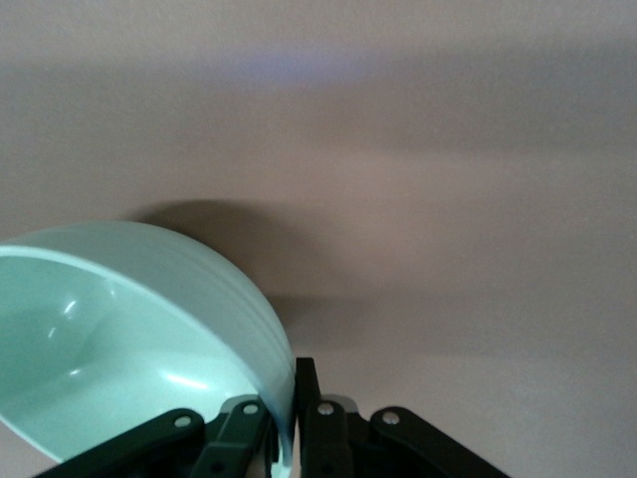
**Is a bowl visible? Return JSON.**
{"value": true}

